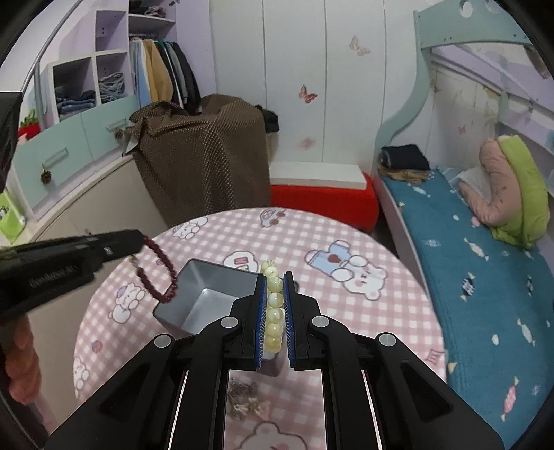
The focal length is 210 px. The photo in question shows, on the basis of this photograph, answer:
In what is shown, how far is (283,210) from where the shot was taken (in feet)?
1.480

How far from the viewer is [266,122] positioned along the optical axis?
1.208 m

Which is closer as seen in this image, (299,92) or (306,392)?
(306,392)

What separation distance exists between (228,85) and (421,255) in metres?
1.528

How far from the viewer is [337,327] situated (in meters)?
0.070

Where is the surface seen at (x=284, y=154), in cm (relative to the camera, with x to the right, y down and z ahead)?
(8.6, -56.0, 151.9)

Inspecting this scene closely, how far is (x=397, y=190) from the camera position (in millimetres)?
1066

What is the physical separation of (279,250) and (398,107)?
1429 mm

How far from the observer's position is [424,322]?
22.6 centimetres

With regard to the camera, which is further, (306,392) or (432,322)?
(432,322)

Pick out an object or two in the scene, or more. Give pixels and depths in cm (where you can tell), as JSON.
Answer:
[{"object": "open square grey metal tin", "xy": [211, 294], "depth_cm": 29.6}, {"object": "dark red beaded bracelet", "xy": [158, 273]}]

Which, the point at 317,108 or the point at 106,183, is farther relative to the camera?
the point at 317,108

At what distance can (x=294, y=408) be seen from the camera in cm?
16.9

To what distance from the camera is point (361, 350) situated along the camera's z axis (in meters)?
0.063

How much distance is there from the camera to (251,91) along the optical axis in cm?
124.5

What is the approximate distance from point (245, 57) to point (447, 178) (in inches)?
65.50

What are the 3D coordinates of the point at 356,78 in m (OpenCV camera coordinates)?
(0.541, -0.989, 1.064)

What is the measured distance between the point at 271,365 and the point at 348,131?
1503 mm
